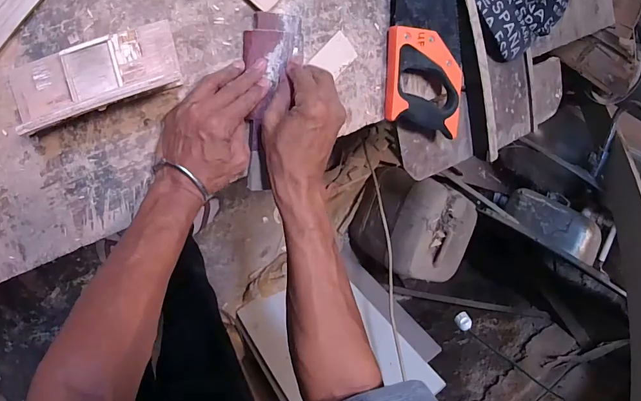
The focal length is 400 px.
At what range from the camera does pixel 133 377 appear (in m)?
0.25

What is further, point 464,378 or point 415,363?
point 464,378

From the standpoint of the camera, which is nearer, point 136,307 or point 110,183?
point 136,307

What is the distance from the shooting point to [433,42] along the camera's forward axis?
18.74 inches

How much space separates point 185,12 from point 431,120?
0.34m

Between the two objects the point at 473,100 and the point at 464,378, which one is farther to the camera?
the point at 464,378

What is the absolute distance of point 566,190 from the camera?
3.692ft

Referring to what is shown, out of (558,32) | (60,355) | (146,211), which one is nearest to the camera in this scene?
(60,355)

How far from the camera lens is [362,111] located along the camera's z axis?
49.6 cm

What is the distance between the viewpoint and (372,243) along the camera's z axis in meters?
1.29

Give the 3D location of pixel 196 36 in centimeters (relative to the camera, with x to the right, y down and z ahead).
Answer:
(-12.6, -17.3, 37.7)

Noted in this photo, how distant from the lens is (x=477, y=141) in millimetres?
591

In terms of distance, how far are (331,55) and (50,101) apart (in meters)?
0.32

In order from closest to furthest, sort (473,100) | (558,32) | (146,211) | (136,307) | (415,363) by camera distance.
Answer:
(136,307)
(146,211)
(473,100)
(558,32)
(415,363)

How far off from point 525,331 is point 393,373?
1.913 ft

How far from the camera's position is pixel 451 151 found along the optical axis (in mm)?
599

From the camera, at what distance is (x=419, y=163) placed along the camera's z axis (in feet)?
1.92

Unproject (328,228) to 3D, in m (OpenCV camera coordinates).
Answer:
(0.008, 0.028, 0.388)

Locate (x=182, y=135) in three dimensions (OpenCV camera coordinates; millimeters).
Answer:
(-131, -62, 359)

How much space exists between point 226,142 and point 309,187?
0.09 meters

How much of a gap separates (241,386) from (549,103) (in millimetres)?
756

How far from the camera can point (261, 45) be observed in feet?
1.30

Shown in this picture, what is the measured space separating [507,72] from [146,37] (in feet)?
1.78
